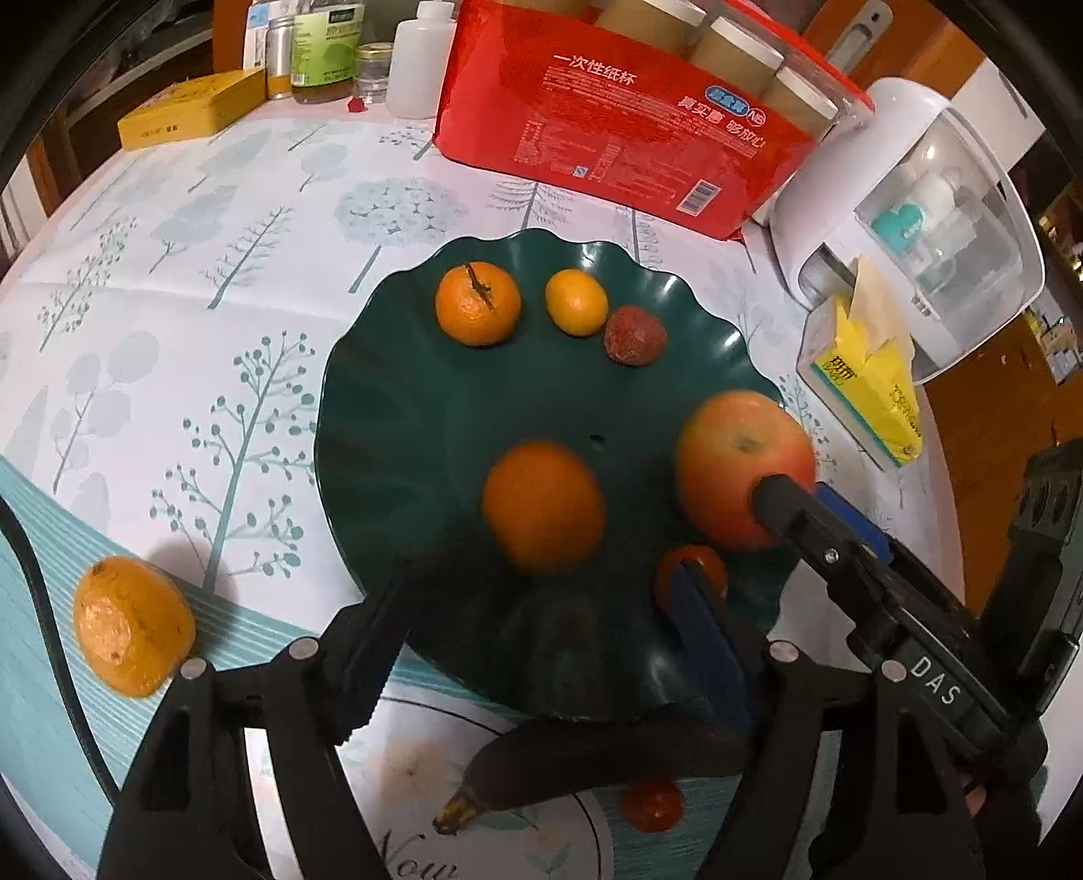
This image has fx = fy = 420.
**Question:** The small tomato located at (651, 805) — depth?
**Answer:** 123 mm

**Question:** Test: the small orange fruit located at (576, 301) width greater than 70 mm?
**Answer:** No

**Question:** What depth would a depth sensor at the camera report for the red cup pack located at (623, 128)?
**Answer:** 219 mm

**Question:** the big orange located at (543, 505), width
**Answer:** 41 mm

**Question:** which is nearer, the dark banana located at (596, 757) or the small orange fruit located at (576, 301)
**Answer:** The dark banana

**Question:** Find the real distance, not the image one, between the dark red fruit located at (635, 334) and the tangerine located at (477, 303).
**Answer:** 80 mm

